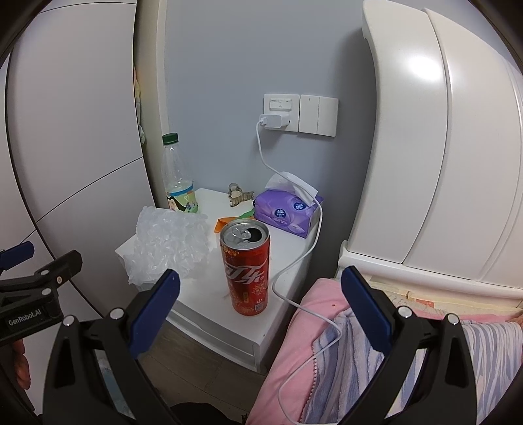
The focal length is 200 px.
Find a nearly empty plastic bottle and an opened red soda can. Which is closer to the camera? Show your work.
Nearly empty plastic bottle: pixel (178, 177), depth ≈ 38.6 cm
Opened red soda can: pixel (247, 268), depth ≈ 21.9 cm
Depths: 21.9 < 38.6
Closer to the camera: opened red soda can
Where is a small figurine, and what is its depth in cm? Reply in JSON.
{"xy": [239, 195], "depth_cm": 53.6}
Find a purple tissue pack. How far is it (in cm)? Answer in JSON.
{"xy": [288, 212], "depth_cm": 42.7}
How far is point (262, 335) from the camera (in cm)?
26.2
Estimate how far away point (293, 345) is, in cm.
29.1
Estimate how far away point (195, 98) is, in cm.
48.2
